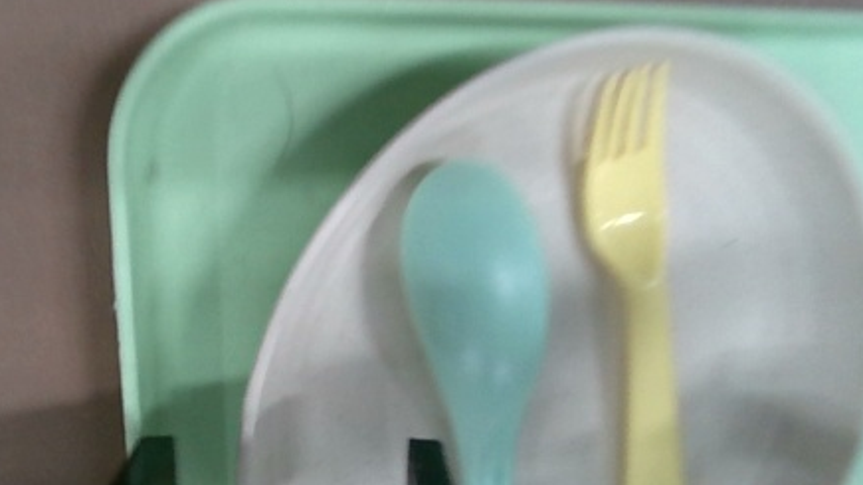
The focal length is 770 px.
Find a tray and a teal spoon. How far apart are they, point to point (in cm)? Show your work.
Tray: pixel (266, 96), depth ≈ 16.5 cm
Teal spoon: pixel (474, 266), depth ≈ 17.4 cm
Offset in the image plane ≈ 5.9 cm
Depth offset = 17.4 - 16.5 = 0.9 cm
Straight-line distance = √(offset in the image plane² + depth offset²) = √(5.9² + 0.9²) = 6.0 cm
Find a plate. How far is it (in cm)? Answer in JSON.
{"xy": [772, 240], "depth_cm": 21.0}
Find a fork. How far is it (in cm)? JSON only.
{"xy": [622, 181], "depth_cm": 18.8}
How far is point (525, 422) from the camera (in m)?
0.198
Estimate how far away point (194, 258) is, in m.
0.166
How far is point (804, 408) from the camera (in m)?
0.222
